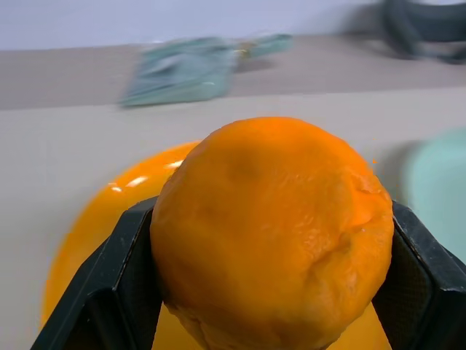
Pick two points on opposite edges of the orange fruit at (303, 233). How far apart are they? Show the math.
Real size: about 5.7 cm
Edges: (151, 233), (392, 233)
Size in the image = 392 - 151 = 241 px
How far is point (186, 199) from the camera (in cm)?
6.6
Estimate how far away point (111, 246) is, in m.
0.065
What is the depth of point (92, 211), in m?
0.184
